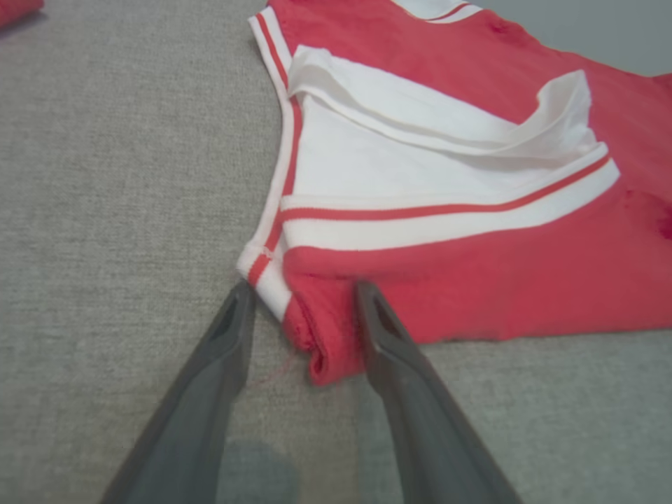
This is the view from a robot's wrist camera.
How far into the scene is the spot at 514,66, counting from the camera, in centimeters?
21.5 centimeters
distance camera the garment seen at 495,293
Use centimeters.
12.1 centimeters
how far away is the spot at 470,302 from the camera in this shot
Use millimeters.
116 millimeters
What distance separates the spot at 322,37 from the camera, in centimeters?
17.9 centimeters
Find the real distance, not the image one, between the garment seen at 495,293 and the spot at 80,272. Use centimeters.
13.0 centimeters
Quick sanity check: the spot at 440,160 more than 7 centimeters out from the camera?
yes
